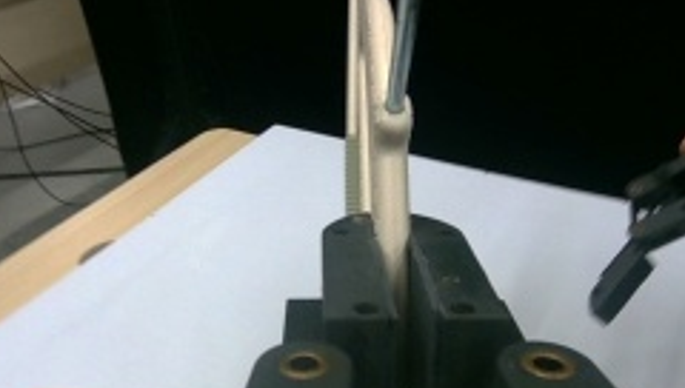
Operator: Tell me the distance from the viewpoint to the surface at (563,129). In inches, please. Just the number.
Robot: 40.0
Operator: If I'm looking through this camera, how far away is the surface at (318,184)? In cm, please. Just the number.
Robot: 58.6
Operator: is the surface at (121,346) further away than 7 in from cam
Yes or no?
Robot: yes
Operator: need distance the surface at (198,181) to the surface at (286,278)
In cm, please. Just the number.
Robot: 21.4
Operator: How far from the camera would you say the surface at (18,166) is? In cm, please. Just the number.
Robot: 198.5
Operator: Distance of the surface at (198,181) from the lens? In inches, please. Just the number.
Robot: 25.3
